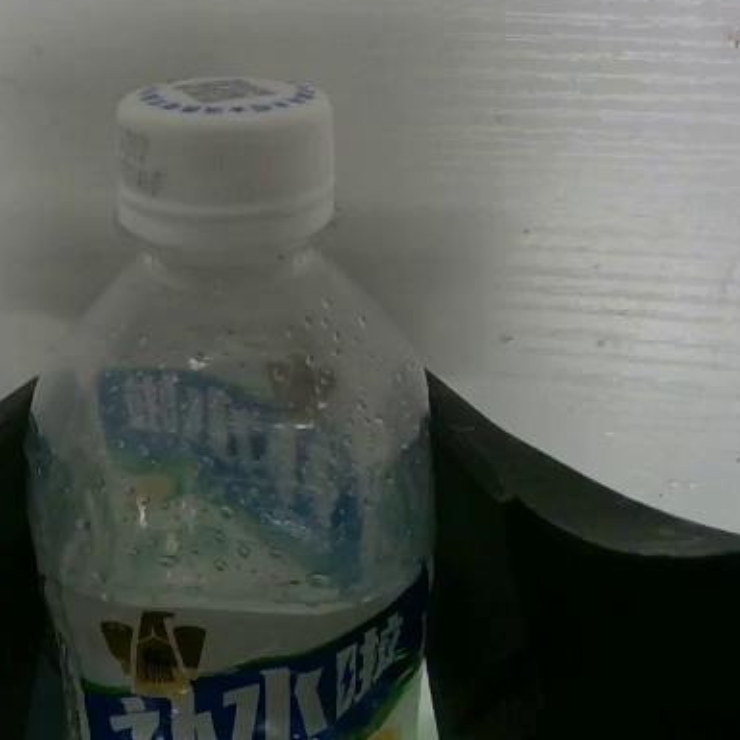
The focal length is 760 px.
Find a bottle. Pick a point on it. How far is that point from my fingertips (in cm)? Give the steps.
Where the fingertips would meet: at (236, 382), depth ≈ 14.9 cm
Bottle: at (231, 514), depth ≈ 9.3 cm
Forward = object depth - fingertip depth = 9.3 - 14.9 = -5.6 cm
Right of the fingertips ≈ 0.1 cm
Down from the fingertips ≈ 0.9 cm
Straight-line distance = √(forward² + right² + down²) = √((-5.6)² + 0.1² + 0.9²) = 5.7 cm
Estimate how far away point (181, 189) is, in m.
0.10
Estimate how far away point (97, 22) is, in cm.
13.5
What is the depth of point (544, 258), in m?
0.14
